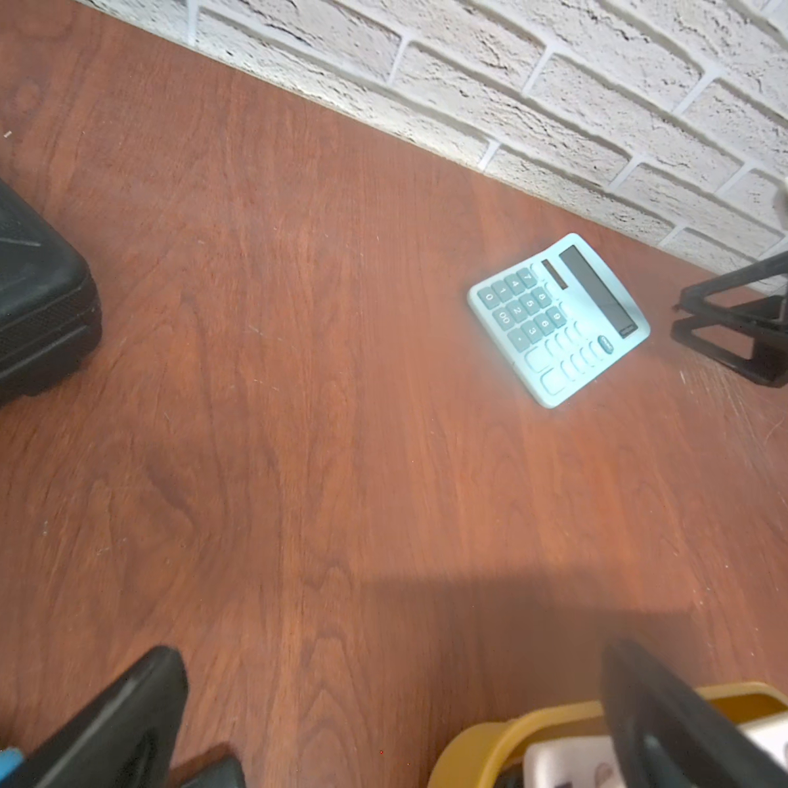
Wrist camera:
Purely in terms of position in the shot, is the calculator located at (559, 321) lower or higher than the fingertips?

In the shot, the calculator located at (559, 321) appears higher than the fingertips.

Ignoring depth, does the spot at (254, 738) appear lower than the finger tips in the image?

Yes.

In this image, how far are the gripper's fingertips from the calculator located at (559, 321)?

Something like 0.357 meters.

